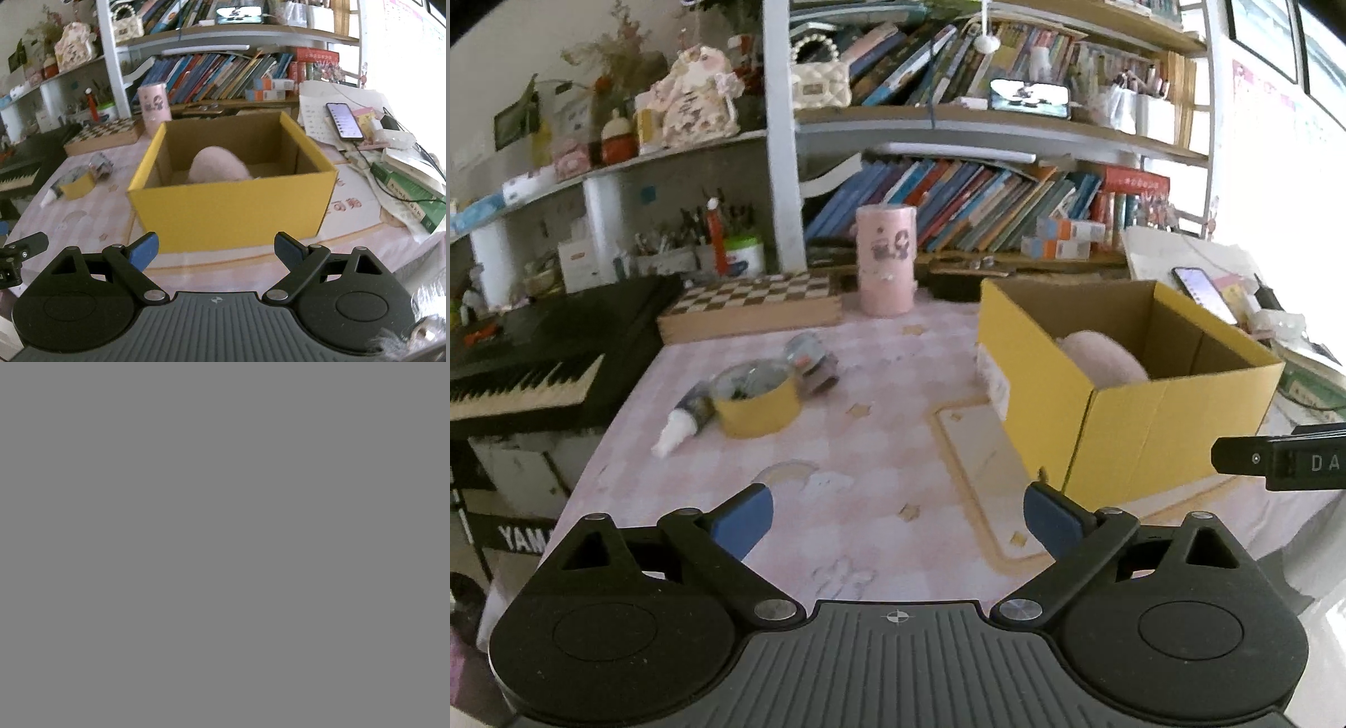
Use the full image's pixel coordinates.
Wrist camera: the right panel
<question>the chessboard box at (753, 308) further from lens than the small snow globe at (811, 361)
Write 1 for yes and 0 for no.</question>
<answer>1</answer>
<question>the pink cylinder at (887, 258) further from lens than the small white-capped tube at (683, 424)
Write 1 for yes and 0 for no.</question>
<answer>1</answer>
<question>point (916, 201) further from lens than the yellow tape roll at (758, 407)
Write 1 for yes and 0 for no.</question>
<answer>1</answer>
<question>point (783, 309) further from lens than point (566, 209)
Write 1 for yes and 0 for no.</question>
<answer>0</answer>
<question>point (962, 287) further from lens than point (548, 419)
Write 1 for yes and 0 for no.</question>
<answer>1</answer>
<question>how far away is point (891, 25) from the camera in this shot</question>
<answer>Roughly 0.546 m from the viewpoint.</answer>
<question>What is the depth value of point (806, 181)?</question>
<answer>Roughly 0.674 m from the viewpoint.</answer>
